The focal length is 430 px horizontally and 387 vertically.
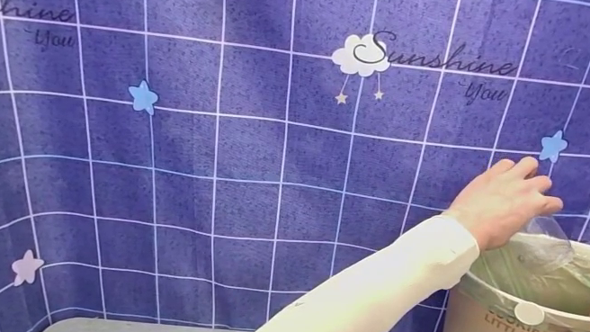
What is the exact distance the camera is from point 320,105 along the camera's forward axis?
633 mm

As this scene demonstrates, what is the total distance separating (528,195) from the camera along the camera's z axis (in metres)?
0.441

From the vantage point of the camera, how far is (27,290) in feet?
2.439

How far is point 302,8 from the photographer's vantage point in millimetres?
588

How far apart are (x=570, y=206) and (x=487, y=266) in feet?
0.597

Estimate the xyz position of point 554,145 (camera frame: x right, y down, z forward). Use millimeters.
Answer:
(389, -34, 624)

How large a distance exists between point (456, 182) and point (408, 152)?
0.293ft

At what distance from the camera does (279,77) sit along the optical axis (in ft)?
2.105

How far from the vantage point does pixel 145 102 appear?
673 mm

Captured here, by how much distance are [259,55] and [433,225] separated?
1.256 feet

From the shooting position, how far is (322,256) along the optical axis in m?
0.730

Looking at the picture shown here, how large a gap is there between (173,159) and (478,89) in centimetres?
46.3

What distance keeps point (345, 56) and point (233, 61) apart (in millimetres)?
167

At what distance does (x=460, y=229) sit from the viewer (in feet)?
1.309

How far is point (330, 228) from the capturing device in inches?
28.14

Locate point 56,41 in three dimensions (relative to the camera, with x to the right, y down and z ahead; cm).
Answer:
(-34.2, -19.6, 67.1)

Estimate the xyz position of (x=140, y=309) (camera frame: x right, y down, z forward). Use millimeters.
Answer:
(-295, 306, 812)
